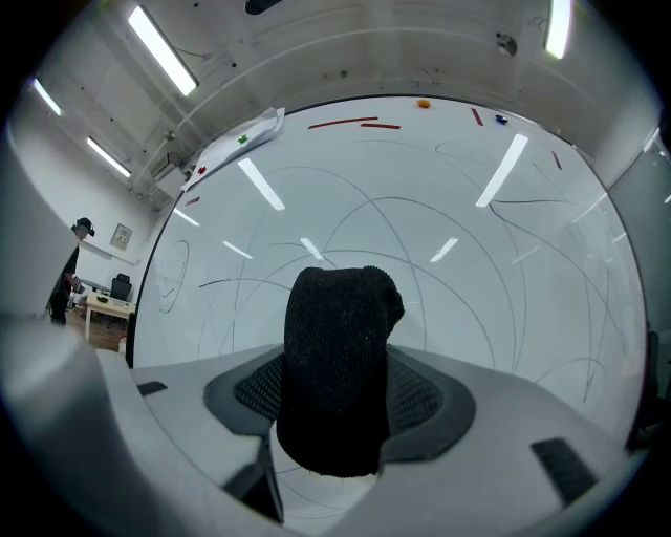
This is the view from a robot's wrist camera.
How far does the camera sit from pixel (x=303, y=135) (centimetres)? 23.8 centimetres
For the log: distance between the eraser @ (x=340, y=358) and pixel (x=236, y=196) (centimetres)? 26.2 centimetres
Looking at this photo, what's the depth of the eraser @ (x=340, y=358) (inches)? 3.2 inches
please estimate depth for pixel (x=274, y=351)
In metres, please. 0.092 metres
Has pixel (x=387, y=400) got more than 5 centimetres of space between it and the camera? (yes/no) yes
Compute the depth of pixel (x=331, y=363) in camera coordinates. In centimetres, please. 8.2 centimetres
